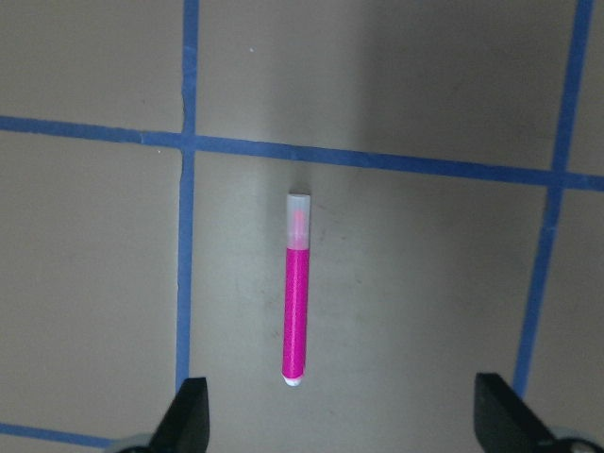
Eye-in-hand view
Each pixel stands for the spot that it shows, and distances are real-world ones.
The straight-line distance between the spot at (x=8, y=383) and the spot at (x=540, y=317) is three hundred eighty-nine millimetres.
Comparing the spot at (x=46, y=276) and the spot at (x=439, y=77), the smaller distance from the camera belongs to the spot at (x=439, y=77).
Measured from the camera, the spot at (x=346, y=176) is two hundred seventy-eight millimetres away.
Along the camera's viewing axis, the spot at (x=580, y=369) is two hundred ninety-four millimetres out.
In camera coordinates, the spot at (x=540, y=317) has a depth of two hundred eighty-nine millimetres.
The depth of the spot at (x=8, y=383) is three hundred thirty-one millimetres.
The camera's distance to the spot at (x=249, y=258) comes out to two hundred ninety-five millimetres.
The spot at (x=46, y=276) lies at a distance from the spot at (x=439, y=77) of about two hundred ninety-six millimetres.
